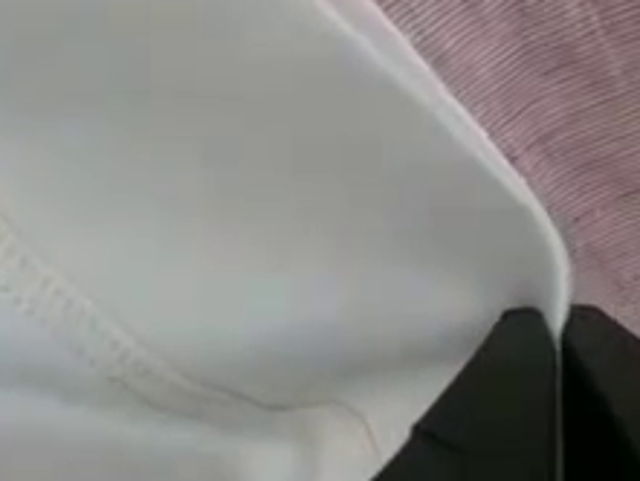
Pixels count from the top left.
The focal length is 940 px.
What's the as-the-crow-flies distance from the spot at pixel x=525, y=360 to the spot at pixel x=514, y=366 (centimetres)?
0.2 centimetres
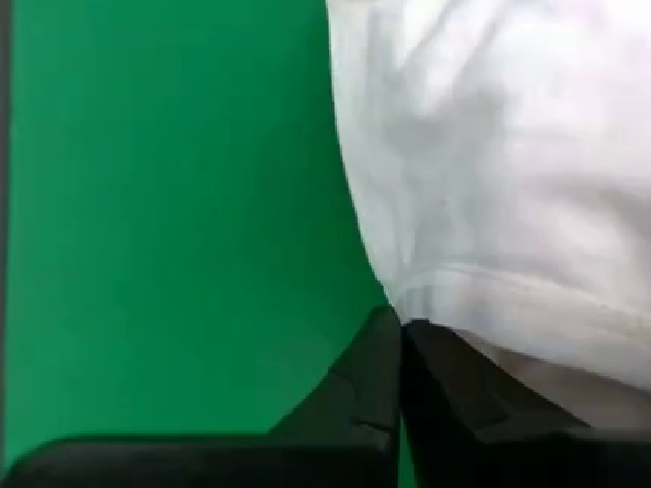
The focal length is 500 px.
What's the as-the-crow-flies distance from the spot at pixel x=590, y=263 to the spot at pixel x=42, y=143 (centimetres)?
16.4 centimetres
